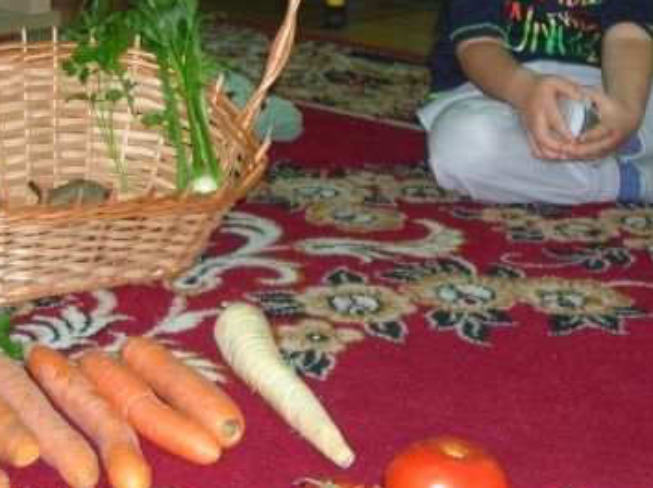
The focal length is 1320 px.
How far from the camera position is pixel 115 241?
3.68ft

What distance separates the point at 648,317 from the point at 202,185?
41 cm

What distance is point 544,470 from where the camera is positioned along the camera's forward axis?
0.90 metres

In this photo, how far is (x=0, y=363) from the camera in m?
0.96

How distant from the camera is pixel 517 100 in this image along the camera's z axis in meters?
1.44

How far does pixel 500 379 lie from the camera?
104cm

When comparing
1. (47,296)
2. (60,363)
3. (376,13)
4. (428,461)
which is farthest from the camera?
(376,13)

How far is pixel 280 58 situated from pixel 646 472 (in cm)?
49

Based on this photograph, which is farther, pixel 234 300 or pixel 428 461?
pixel 234 300

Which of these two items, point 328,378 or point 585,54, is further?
point 585,54

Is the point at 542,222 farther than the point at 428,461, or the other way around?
the point at 542,222

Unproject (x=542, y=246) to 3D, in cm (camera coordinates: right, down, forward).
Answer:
(22, 0, 137)

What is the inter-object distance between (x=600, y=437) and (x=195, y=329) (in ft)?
1.16

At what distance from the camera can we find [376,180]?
158cm

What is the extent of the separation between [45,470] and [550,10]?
944 millimetres

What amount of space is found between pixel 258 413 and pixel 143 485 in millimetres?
142

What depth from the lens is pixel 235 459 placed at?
0.91 m

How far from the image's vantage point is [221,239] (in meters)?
1.35

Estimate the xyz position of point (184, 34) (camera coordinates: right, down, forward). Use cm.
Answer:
(-13, -19, 120)

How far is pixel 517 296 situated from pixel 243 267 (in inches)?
10.3

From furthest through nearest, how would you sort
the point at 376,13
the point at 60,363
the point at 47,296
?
the point at 376,13 > the point at 47,296 > the point at 60,363

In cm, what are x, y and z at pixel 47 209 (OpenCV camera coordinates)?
(-22, -3, 105)

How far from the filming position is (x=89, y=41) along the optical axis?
48.5 inches
